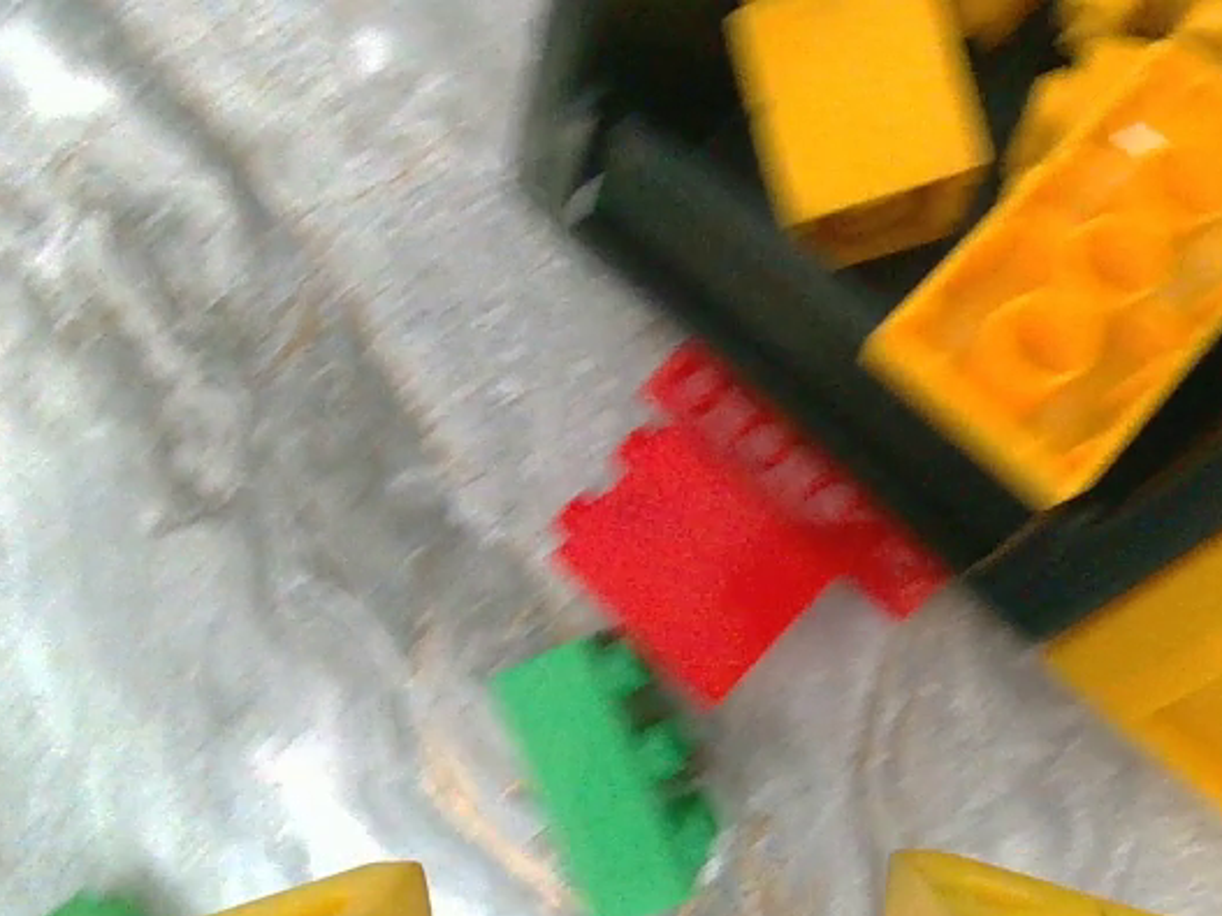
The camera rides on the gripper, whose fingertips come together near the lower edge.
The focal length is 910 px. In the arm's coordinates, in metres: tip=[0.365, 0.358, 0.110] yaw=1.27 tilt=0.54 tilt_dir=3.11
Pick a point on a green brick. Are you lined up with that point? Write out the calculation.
Green brick: at (606, 747)
Where the gripper would land: (726, 768)
Gap right in the picture: about -0.018 m
Gap up in the picture: about 0.008 m
Picture right, in the arm's axes = (cos(yaw), sin(yaw)) = (cos(1.27), sin(1.27)) = (0.296, 0.955)
Picture up, in the arm's axes = (-sin(yaw), cos(yaw)) = (-0.955, 0.296)
Move = gap right * picture right + gap up * picture up = -0.018 * (0.296, 0.955) + 0.008 * (-0.955, 0.296) = (-0.013, -0.015) m
Goal = tip + move = (0.365, 0.358) + (-0.013, -0.015) = (0.352, 0.343) m
Distance to move = sqrt((-0.013)^2 + (-0.015)^2) = 0.01985 m
Lined up (within 0.02 m)? 0.01985 < 0.02, so yes
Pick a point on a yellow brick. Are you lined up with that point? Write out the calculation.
Yellow brick: at (859, 86)
Where the gripper would land: (726, 768)
Gap right in the picture: about 0.028 m
Gap up in the picture: about 0.115 m
Picture right, in the arm's axes = (cos(yaw), sin(yaw)) = (cos(1.27), sin(1.27)) = (0.296, 0.955)
Picture up, in the arm's axes = (-sin(yaw), cos(yaw)) = (-0.955, 0.296)
Move = gap right * picture right + gap up * picture up = 0.028 * (0.296, 0.955) + 0.115 * (-0.955, 0.296) = (-0.102, 0.061) m
Goal = tip + move = (0.365, 0.358) + (-0.102, 0.061) = (0.263, 0.419) m
Distance to move = sqrt((-0.102)^2 + 0.061^2) = 0.119 m
Lined up (within 0.02 m)? 0.119 >= 0.02, so no
